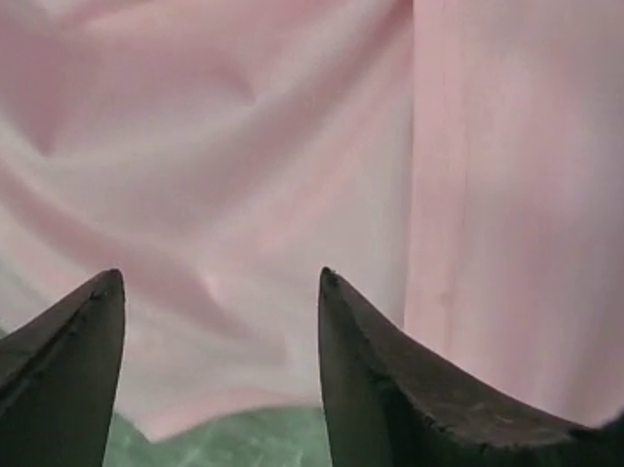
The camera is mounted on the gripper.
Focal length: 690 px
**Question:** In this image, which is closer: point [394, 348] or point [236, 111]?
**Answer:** Point [394, 348].

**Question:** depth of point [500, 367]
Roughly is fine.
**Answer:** ~29 cm.

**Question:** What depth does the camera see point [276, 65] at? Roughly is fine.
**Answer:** ~28 cm.

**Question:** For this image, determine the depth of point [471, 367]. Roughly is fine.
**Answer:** ~30 cm.

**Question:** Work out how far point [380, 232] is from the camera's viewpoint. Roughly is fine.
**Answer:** ~29 cm.

